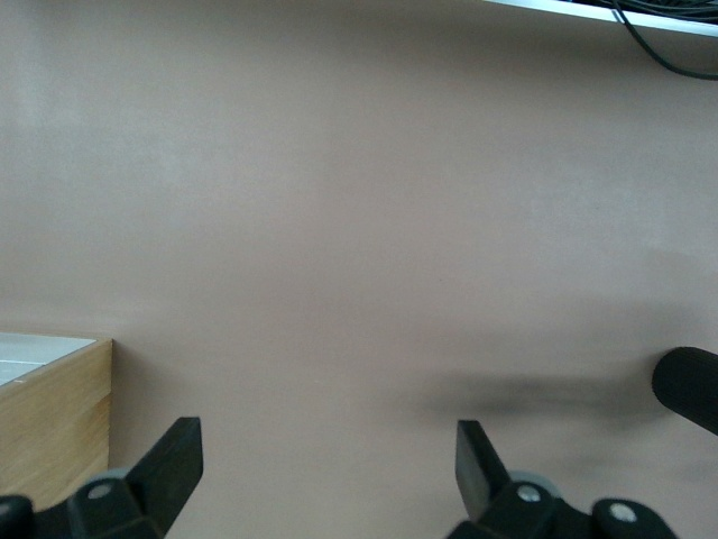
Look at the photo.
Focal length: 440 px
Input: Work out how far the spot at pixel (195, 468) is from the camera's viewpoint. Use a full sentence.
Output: Seen from the camera, the spot at pixel (195, 468) lies at a depth of 14.6 centimetres.
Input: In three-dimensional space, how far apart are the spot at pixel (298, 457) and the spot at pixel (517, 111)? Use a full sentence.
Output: Measured in 3D, the distance from the spot at pixel (298, 457) to the spot at pixel (517, 111) is 54.8 centimetres.
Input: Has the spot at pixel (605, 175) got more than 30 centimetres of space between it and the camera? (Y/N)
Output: Y
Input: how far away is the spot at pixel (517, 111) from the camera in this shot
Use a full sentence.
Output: Seen from the camera, the spot at pixel (517, 111) lies at a depth of 56.2 centimetres.
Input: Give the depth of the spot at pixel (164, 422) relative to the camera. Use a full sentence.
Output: The estimated depth of the spot at pixel (164, 422) from the camera is 58.4 centimetres.
